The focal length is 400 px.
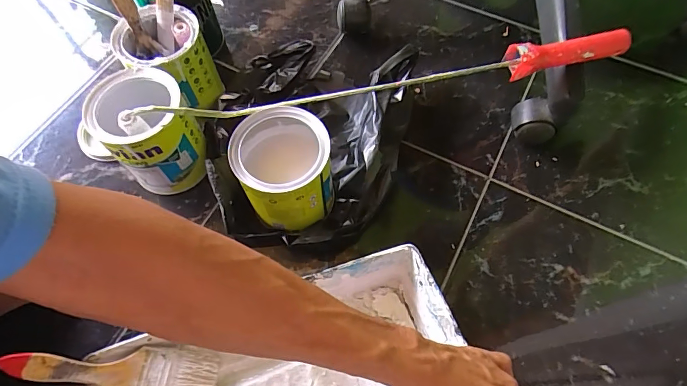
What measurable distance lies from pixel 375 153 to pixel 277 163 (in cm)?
12.5

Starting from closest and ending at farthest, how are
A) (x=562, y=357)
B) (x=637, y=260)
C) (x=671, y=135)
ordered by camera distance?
(x=562, y=357) < (x=637, y=260) < (x=671, y=135)

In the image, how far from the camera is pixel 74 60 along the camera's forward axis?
7.433 feet

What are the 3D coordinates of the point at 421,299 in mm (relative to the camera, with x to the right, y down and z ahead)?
(83, 113, 423)

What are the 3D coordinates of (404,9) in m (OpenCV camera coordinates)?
(0.103, -0.311, 0.678)

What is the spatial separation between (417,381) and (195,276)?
0.575ft

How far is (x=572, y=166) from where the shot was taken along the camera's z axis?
1.769 feet

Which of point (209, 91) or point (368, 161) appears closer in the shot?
point (368, 161)

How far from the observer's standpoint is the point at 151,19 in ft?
1.740

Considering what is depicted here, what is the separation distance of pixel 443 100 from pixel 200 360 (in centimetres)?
45.9

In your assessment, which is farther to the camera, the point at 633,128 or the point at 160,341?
the point at 633,128

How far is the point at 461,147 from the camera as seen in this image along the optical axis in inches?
21.89

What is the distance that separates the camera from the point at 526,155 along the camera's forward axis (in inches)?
21.60

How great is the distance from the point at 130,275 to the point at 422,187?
1.277ft

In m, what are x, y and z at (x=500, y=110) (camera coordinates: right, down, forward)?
(0.229, -0.120, 0.582)

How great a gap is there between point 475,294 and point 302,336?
282 mm

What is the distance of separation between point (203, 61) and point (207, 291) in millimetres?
383

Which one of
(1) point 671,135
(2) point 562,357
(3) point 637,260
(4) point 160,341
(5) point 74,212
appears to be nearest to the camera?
(5) point 74,212

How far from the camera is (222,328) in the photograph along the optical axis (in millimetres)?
239

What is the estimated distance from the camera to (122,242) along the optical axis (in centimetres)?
20.9

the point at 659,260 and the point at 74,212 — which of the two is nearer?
the point at 74,212

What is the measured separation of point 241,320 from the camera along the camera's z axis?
9.39 inches

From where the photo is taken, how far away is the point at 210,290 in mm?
229
